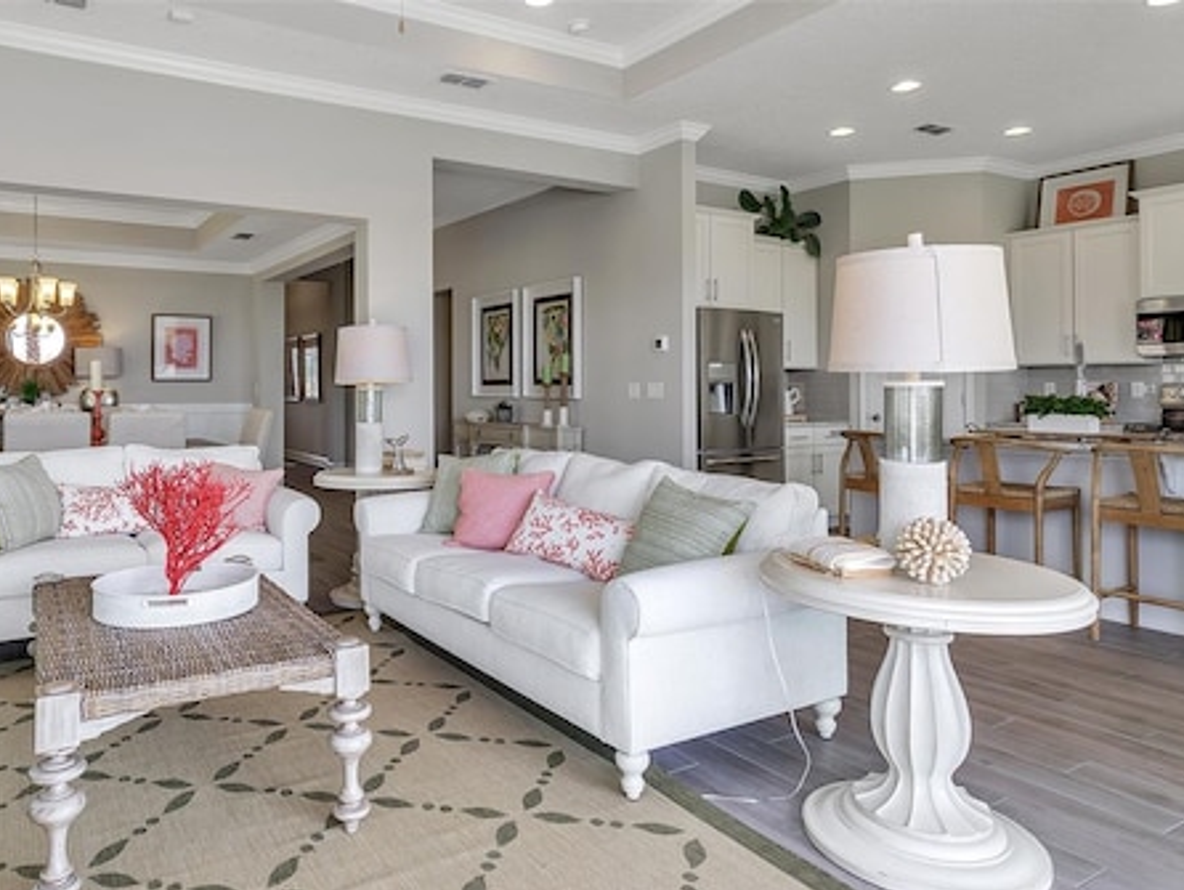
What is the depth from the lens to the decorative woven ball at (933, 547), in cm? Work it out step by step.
Edge pixels: (894, 551), (972, 551)
Real span across the line of sight ≈ 18.4 cm
Apparent span = 972 - 894 = 78 px
Focal length ≈ 880 px
Distance from the camera = focal length · real span / apparent span = 880 · 18.4 / 78 = 207.6 cm
